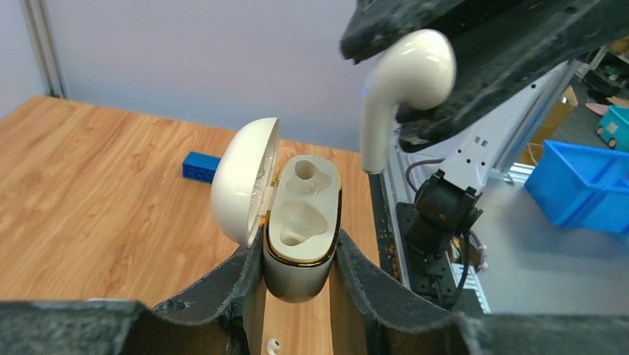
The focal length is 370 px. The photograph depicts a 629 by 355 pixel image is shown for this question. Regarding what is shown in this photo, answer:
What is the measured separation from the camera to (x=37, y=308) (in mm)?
33

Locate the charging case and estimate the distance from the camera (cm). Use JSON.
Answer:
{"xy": [300, 238], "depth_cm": 10.8}

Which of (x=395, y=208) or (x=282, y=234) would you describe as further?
(x=395, y=208)

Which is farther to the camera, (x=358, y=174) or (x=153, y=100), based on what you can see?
(x=153, y=100)

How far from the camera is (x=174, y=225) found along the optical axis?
55.5 centimetres

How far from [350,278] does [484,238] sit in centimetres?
65.9

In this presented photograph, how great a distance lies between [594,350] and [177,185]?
2.120ft

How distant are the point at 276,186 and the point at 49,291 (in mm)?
459

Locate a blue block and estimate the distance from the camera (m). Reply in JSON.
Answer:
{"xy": [201, 166], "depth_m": 0.626}

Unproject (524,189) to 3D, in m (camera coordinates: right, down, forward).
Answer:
(0.471, 0.027, 0.837)

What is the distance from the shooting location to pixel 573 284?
627mm

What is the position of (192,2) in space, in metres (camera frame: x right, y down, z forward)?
(-0.229, -0.328, 0.690)

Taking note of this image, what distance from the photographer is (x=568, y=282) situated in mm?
630

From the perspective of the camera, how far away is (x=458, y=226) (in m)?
0.535

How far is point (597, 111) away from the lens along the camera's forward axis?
3.734m

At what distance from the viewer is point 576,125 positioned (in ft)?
11.174

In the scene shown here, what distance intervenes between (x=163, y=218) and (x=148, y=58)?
1.256 feet

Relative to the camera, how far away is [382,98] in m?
0.073

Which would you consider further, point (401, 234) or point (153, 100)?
point (153, 100)
